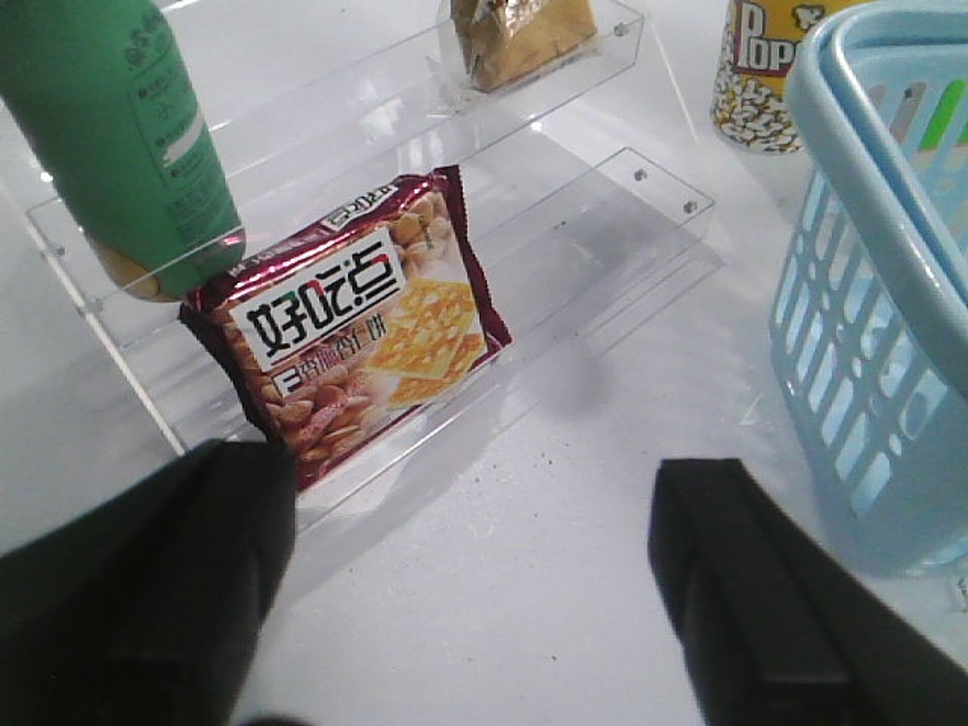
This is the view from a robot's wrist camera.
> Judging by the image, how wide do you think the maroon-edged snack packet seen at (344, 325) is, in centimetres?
13.4 cm.
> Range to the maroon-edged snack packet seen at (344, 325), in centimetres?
34.5 cm.
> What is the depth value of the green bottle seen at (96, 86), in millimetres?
262 mm.
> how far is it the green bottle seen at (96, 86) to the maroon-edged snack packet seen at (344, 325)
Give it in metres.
0.137 m.
